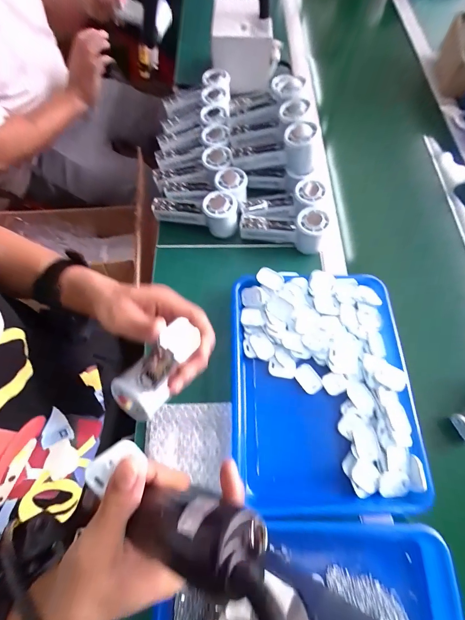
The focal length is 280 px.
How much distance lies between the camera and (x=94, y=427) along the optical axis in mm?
367

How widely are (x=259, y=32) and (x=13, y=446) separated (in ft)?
2.69

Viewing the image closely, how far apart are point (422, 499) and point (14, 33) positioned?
43.97 inches

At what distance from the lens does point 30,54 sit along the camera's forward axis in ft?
2.21

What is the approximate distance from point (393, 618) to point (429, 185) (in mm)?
1677

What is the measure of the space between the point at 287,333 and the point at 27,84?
80.1 cm

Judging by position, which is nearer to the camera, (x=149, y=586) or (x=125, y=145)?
(x=149, y=586)

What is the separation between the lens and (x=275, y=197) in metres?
0.52

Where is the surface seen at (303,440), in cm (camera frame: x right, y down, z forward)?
(10.3, 18.7, 39.5)

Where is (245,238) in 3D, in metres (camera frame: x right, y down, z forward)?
(0.025, -0.128, 0.521)

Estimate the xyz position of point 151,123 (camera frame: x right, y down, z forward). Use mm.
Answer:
(-310, -715, 1130)

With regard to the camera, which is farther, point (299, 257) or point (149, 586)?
point (299, 257)

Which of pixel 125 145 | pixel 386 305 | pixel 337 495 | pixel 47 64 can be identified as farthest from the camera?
pixel 125 145

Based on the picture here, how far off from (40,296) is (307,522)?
1.345 ft

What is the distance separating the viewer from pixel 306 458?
38.4 cm

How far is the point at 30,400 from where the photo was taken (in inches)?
12.90

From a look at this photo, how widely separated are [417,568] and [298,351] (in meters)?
0.29

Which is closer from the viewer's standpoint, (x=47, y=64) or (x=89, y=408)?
(x=89, y=408)

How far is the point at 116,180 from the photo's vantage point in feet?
2.61

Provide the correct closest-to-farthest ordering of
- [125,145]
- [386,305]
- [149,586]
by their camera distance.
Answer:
[149,586]
[386,305]
[125,145]

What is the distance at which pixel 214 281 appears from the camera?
1.988ft

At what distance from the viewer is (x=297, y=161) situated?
1.641 ft

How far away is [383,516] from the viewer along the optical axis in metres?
0.32
